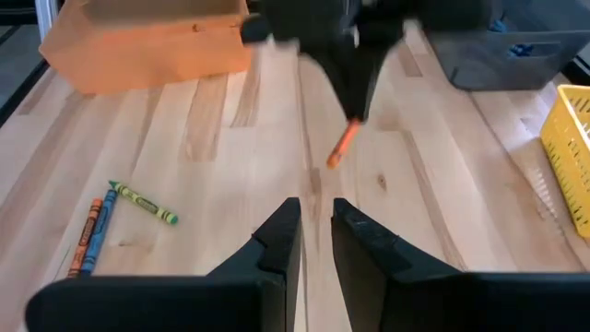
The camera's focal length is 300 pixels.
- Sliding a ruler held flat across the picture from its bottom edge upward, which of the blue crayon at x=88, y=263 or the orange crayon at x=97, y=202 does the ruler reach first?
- the blue crayon
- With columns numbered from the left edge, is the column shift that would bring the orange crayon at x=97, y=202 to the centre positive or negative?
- positive
